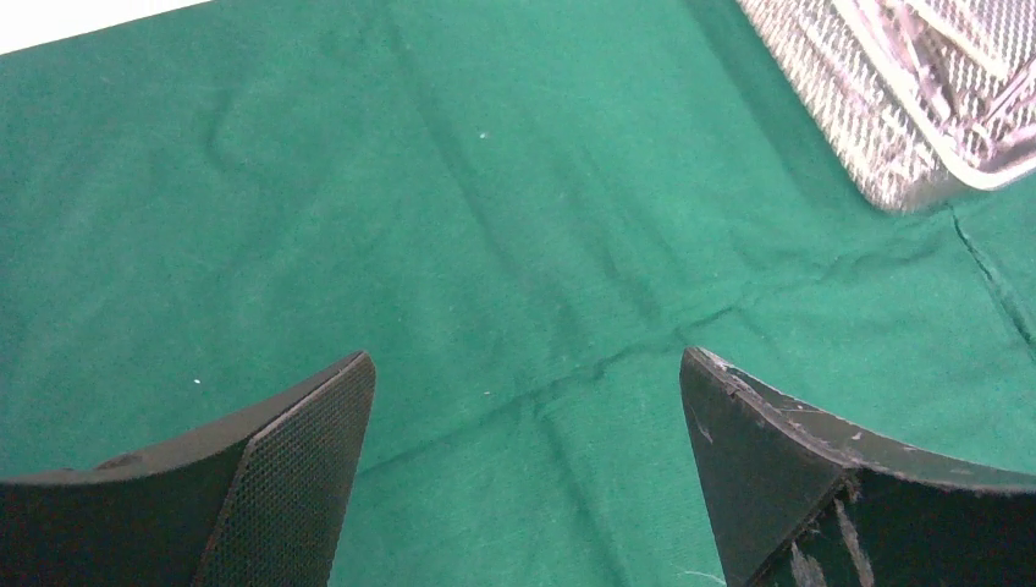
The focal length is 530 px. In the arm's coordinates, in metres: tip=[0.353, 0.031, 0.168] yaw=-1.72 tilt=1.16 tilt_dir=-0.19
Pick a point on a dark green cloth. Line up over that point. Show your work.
Dark green cloth: at (516, 192)
Spot straight below the gripper: (502, 405)
Error right in the picture ~ 0.005 m
Error up in the picture ~ 0.127 m
Picture right, in the arm's axes = (cos(yaw), sin(yaw)) = (cos(-1.72), sin(-1.72)) = (-0.149, -0.989)
Picture up, in the arm's axes = (-sin(yaw), cos(yaw)) = (0.989, -0.149)
Move = error right * picture right + error up * picture up = 0.005 * (-0.149, -0.989) + 0.127 * (0.989, -0.149) = (0.125, -0.024) m
New position = tip + move = (0.353, 0.031) + (0.125, -0.024) = (0.478, 0.007) m
Distance to move = sqrt(0.125**2 + (-0.024)**2) = 0.127 m
Lined up before the move (within 0.02 m)? 0.127 >= 0.02, so no
